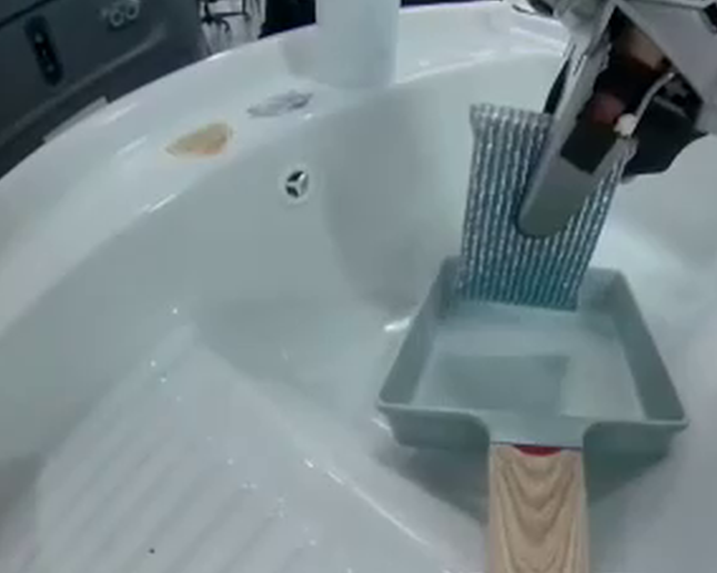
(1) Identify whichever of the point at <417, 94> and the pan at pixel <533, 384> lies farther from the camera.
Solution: the point at <417, 94>
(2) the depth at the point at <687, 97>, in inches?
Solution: roughly 5.6 inches
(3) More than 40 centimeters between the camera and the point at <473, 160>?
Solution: nope
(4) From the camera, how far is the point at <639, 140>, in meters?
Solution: roughly 0.174 meters
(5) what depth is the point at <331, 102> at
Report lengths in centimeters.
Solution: roughly 26.9 centimeters
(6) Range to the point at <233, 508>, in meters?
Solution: roughly 0.137 meters
